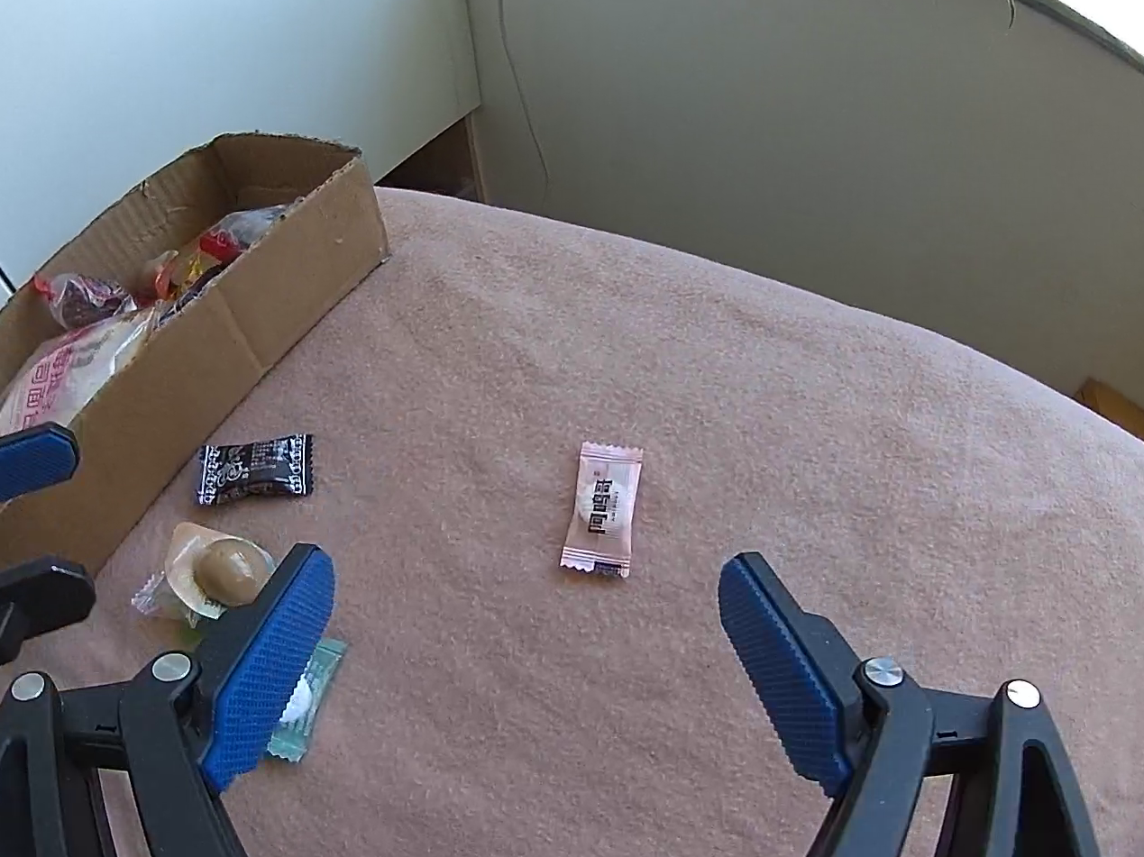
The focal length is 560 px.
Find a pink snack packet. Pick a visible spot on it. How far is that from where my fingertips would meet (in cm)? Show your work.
Where the fingertips would meet: at (524, 559), depth ≈ 12.9 cm
Pink snack packet: at (599, 534), depth ≈ 17.7 cm
Forward = object depth - fingertip depth = 17.7 - 12.9 = 4.8 cm
Right of the fingertips ≈ 2.5 cm
Down from the fingertips ≈ 0.5 cm
Total distance = sqrt(forward^2 + right^2 + down^2) = sqrt(4.8^2 + 2.5^2 + 0.5^2) = 5.4 cm
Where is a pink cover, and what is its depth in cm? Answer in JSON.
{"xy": [544, 795], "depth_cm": 13.2}
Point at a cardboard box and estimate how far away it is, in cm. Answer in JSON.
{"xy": [144, 424], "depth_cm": 18.4}
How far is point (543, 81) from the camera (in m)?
0.618
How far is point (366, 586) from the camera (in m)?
0.177
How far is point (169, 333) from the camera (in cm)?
17.9
